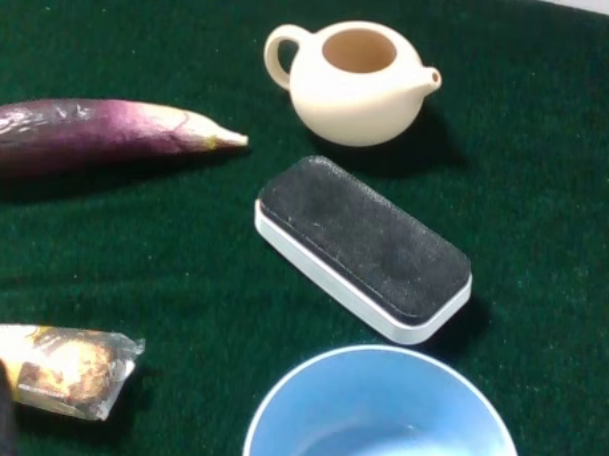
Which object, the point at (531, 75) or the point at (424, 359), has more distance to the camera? The point at (531, 75).
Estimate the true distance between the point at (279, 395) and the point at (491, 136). Approximately 27.0 centimetres.
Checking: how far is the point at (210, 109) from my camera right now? Approximately 55.6 centimetres.
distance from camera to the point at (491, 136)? Approximately 54.2 centimetres.
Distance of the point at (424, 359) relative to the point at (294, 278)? Approximately 12.0 centimetres.
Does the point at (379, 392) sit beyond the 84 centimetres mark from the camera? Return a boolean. False
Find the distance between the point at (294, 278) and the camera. Approximately 46.1 centimetres.
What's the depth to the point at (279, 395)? Approximately 35.2 centimetres.
